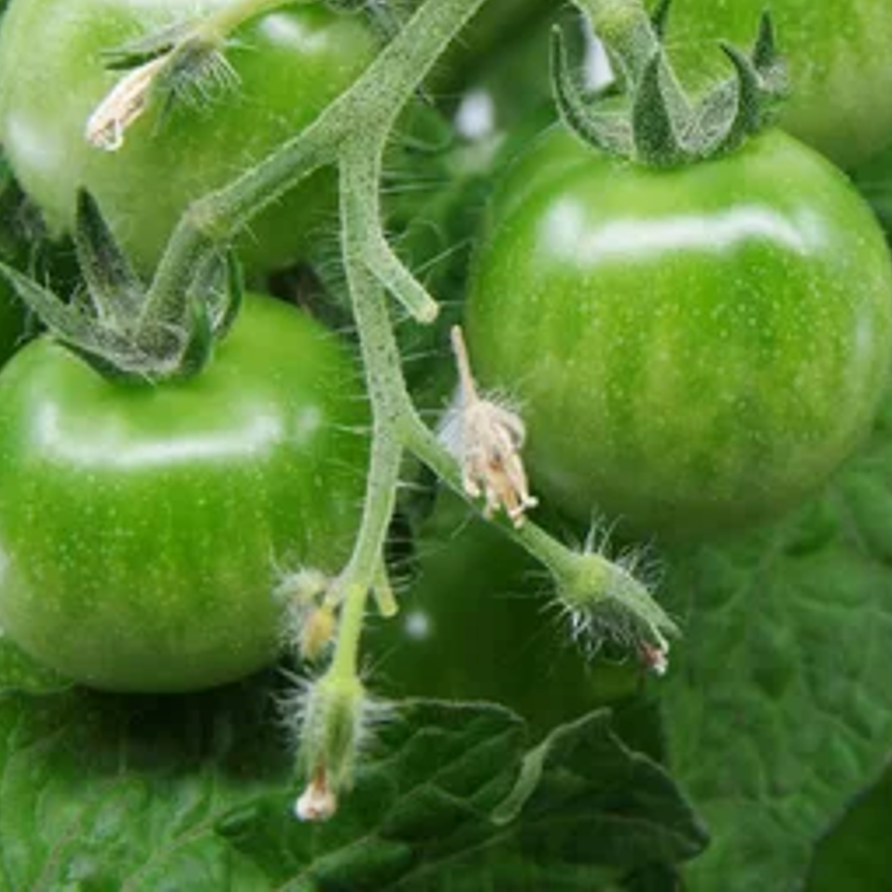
What depth does the camera see the green tomato located at column 683, row 330 at? Tell me briefly.

Close to 0.411 meters.

Based on this photo, what's the distance between the green calyx located at column 127, row 306 and the green tomato located at column 683, row 330? Tell me briefly.

Roughly 0.051 meters in a straight line.

Work out how far pixel column 113, row 372 is from the camera's viewpoint. Answer in a sentence.

It's 0.413 meters away.

Camera distance of the green calyx located at column 127, row 306? Tell me briefly.

0.416 meters.

